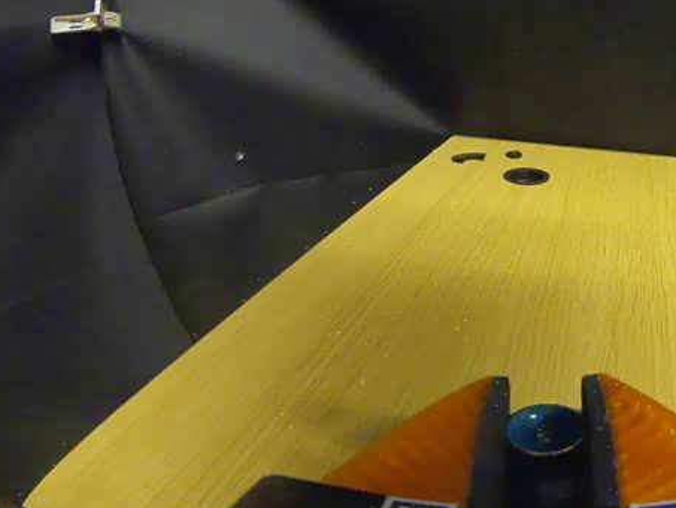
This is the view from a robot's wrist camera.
Which one is farther, camera-wise: the wooden table at column 475, row 289 or the dark teal teacup lid at column 543, row 435? the wooden table
Any idea how far pixel column 185, row 67 is from the dark teal teacup lid at column 543, row 435? approximately 0.652 m
What's the camera's distance to pixel column 185, row 67? approximately 0.603 m
Depth difference? pixel column 352, row 96 vs. pixel column 411, row 342. approximately 0.347 m
What's the camera's distance to pixel column 549, row 178? approximately 0.519 m
pixel column 511, row 18 further from lens than pixel column 531, row 271 yep
Camera distance of pixel column 384, row 254? approximately 0.403 m
